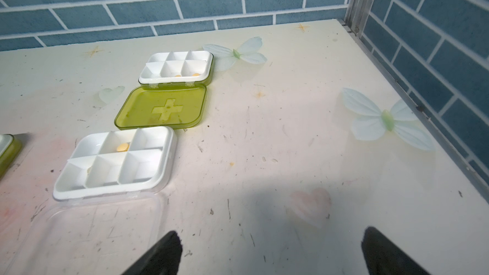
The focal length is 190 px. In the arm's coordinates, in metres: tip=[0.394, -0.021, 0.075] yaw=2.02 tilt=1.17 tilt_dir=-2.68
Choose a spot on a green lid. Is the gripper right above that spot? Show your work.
Green lid: at (169, 105)
Going straight down, the gripper lands at: (268, 257)
Error right in the image ≈ -0.126 m
Error up in the image ≈ 0.149 m
Image right, in the arm's axes = (cos(yaw), sin(yaw)) = (cos(2.02), sin(2.02)) = (-0.434, 0.901)
Image up, in the arm's axes = (-sin(yaw), cos(yaw)) = (-0.901, -0.434)
Move = error right × image right + error up × image up = -0.126 × (-0.434, 0.901) + 0.149 × (-0.901, -0.434) = (-0.080, -0.178) m
Target = tip + move = (0.394, -0.021) + (-0.080, -0.178) = (0.314, -0.199) m
Distance to move = √((-0.080)² + (-0.178)²) = 0.195 m
Lined up (within 0.02 m)? 0.195 ≥ 0.02, so no
